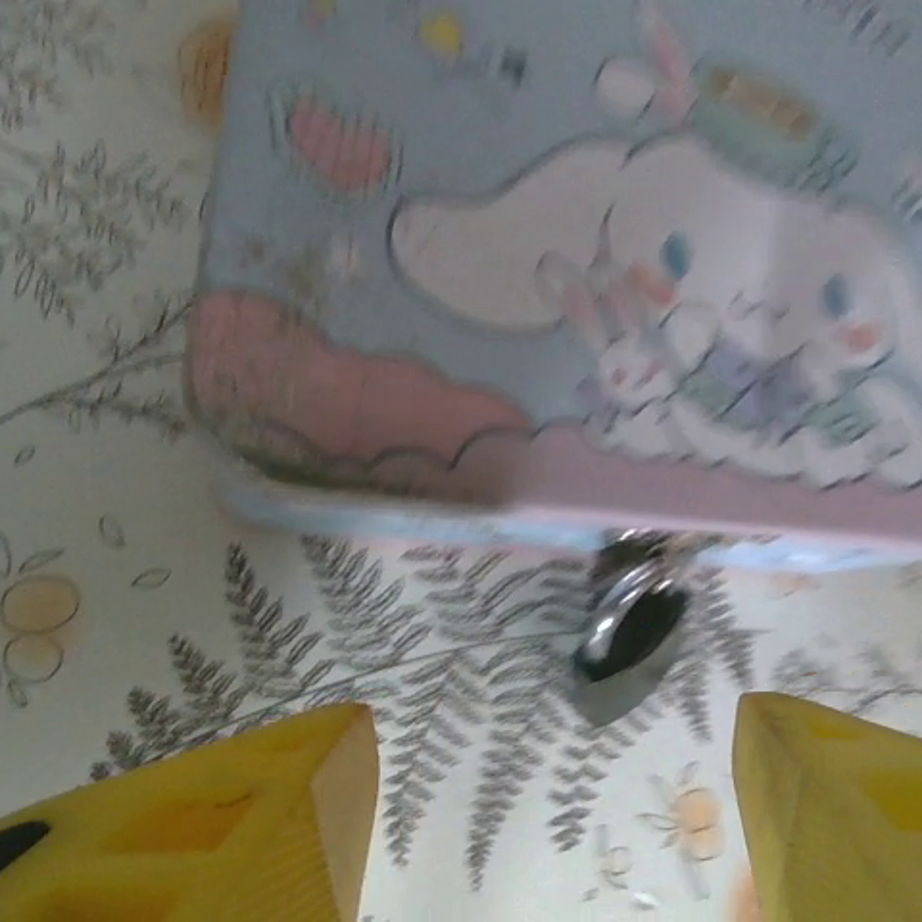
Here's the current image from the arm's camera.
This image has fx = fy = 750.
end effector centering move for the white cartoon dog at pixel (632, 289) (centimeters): right: 1.3 / up: 4.4
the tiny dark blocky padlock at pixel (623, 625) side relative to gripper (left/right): right
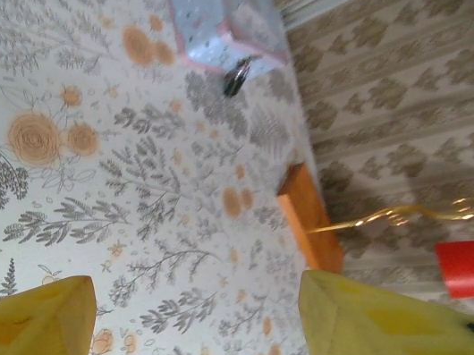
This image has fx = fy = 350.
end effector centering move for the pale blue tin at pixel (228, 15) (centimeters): right: 4.1 / up: 5.0
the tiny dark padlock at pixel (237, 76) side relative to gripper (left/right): right
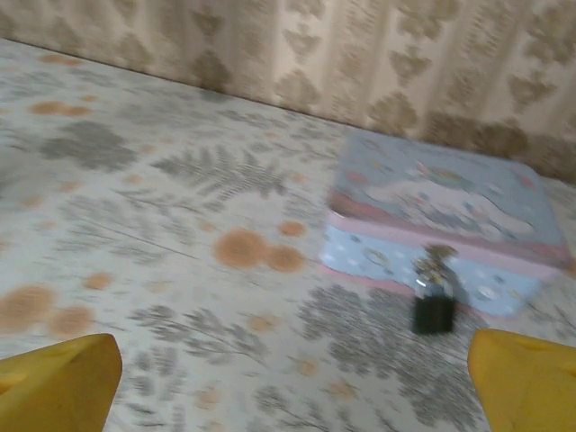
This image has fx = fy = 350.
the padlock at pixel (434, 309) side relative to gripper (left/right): right
